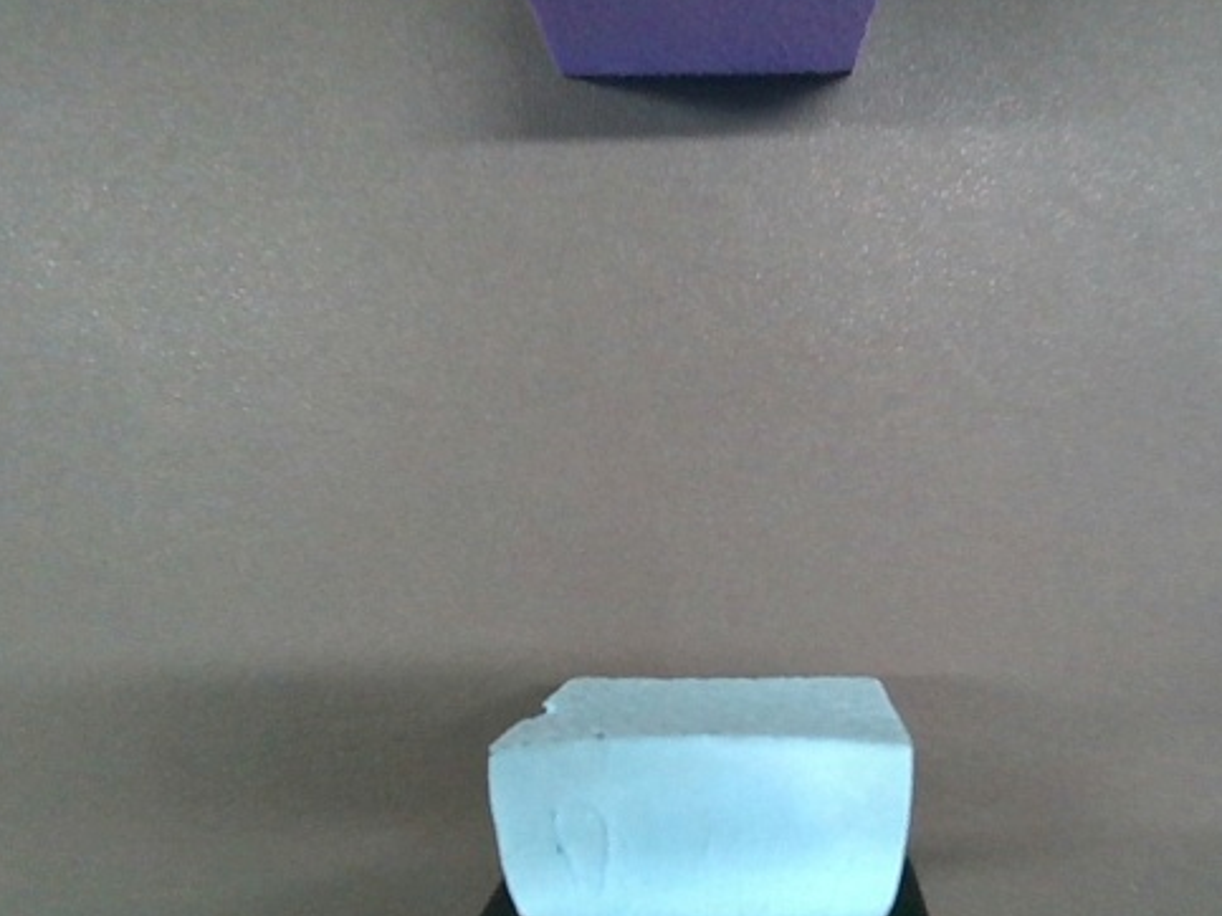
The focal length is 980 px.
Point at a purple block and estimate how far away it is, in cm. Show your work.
Pixel: (628, 21)
Endpoints: (540, 20), (866, 20)
Span in the image = 866 - 540 = 326 px
Physical span ~ 6.1 cm
Depth = focal length * physical span / span in the image = 980 * 6.1 / 326 = 18.3 cm
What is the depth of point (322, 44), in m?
0.198
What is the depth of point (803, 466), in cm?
21.2
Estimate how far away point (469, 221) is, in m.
0.203
